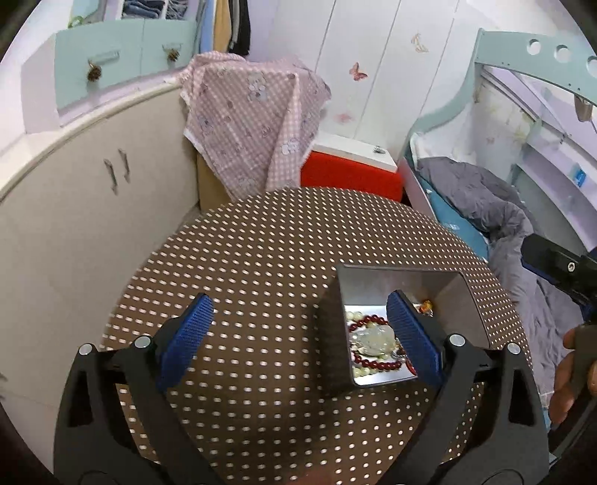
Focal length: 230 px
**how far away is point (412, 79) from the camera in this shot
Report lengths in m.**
I'd say 1.172 m.

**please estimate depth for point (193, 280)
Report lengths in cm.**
The camera is 20.6 cm from point (193, 280).

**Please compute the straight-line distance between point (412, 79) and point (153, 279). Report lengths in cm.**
Straight line: 171.0 cm.

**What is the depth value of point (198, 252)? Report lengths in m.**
Maybe 0.232 m.

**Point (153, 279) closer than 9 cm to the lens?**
no

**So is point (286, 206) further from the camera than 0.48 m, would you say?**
no

